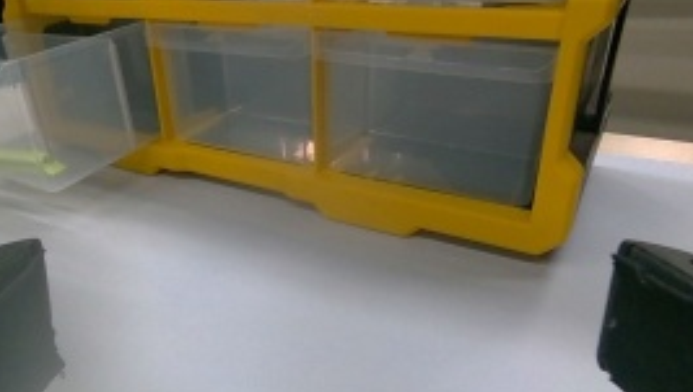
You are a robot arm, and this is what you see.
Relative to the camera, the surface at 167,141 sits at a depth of 37.1 centimeters.
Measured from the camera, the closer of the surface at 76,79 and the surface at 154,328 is the surface at 154,328.
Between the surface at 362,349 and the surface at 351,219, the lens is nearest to the surface at 362,349.
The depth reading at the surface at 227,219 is 32.9 centimeters.
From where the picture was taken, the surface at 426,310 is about 25.6 centimeters away.
